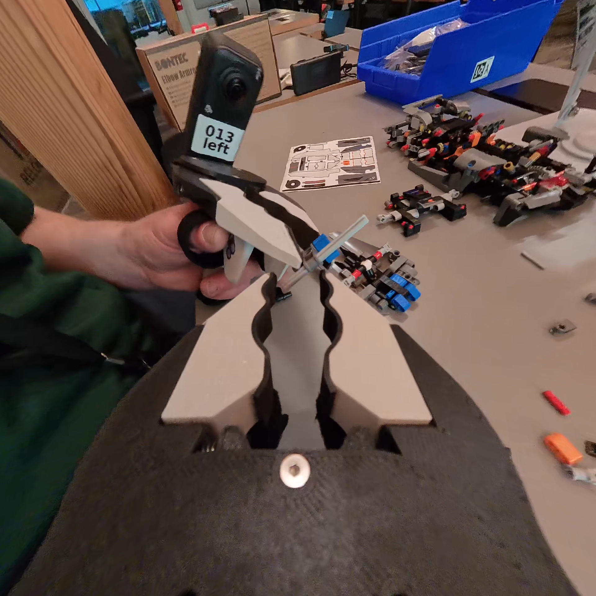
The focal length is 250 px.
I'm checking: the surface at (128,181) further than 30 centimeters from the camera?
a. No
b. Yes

b. Yes

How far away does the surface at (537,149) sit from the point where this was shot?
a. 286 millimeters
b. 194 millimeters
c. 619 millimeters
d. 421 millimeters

a. 286 millimeters

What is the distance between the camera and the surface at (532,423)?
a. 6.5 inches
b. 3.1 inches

a. 6.5 inches

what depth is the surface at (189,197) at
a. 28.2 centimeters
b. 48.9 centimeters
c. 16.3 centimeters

c. 16.3 centimeters

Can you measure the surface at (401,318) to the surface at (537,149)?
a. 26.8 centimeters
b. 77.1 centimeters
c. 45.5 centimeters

a. 26.8 centimeters

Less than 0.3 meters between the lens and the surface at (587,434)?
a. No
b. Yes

b. Yes

